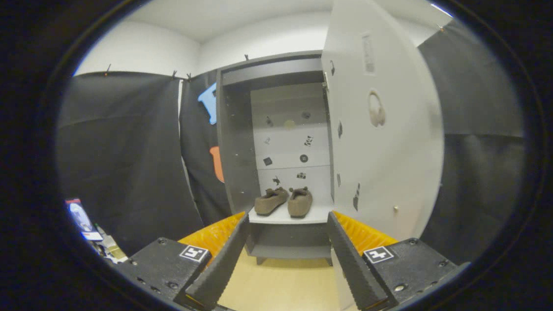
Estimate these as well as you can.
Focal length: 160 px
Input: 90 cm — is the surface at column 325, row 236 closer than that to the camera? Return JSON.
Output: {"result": true}
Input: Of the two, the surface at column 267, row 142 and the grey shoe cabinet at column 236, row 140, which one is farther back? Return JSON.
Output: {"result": "surface at column 267, row 142"}
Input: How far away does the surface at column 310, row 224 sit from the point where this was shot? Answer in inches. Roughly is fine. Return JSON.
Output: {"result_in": 31}
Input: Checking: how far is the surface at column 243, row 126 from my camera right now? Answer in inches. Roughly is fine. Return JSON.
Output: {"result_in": 26}
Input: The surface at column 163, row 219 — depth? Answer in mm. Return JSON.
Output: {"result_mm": 828}
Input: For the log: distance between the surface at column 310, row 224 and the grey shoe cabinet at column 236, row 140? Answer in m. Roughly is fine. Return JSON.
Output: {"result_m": 0.62}
